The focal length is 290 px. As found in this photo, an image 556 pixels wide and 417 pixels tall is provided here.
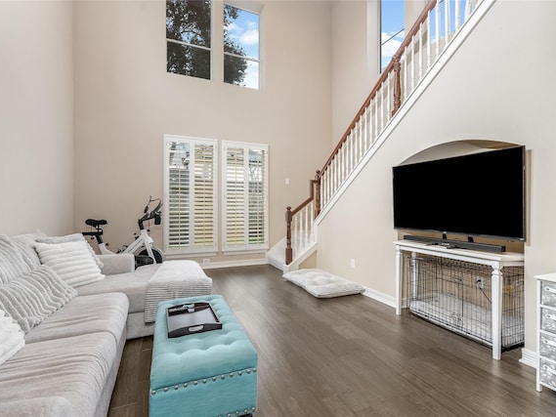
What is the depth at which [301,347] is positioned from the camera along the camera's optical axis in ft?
8.13

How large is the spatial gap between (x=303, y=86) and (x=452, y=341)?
18.5ft

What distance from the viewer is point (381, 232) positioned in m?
3.71

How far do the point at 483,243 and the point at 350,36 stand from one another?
17.1 ft

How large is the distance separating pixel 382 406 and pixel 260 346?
1.10 metres

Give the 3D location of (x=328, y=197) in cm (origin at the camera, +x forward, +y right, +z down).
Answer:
(491, 86, -18)

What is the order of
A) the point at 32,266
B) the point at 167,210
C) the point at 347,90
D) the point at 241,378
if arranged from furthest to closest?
1. the point at 347,90
2. the point at 167,210
3. the point at 32,266
4. the point at 241,378

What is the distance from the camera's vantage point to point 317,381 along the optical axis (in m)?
1.99

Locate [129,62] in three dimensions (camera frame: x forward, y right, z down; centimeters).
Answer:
(505, -263, -259)

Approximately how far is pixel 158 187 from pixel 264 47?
12.1 feet

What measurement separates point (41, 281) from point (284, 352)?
6.40 feet

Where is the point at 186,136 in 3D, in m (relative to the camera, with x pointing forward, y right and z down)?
(5.43, -1.74, -1.37)

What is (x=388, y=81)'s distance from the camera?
3875 mm

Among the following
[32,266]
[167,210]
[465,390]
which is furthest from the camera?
[167,210]

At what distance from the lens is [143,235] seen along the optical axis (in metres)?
4.63

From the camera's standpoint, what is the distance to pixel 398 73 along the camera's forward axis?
3.57 metres

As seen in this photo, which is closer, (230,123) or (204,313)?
(204,313)

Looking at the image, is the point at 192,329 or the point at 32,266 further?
the point at 32,266

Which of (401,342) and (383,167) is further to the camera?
(383,167)

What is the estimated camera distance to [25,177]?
3.00 metres

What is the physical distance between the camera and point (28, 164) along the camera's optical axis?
3.07m

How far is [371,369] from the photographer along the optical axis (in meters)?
2.13

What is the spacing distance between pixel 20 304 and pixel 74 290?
684 millimetres
